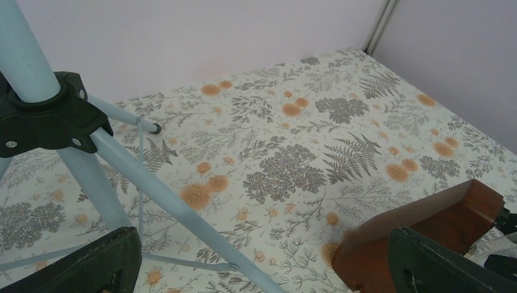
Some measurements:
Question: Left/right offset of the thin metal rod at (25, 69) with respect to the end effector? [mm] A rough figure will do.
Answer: Left: 116 millimeters

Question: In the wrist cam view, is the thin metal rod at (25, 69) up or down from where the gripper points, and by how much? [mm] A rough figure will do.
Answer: Up: 51 millimeters

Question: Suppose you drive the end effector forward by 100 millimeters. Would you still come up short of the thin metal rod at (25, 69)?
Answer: Nope

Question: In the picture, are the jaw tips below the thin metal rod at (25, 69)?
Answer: Yep

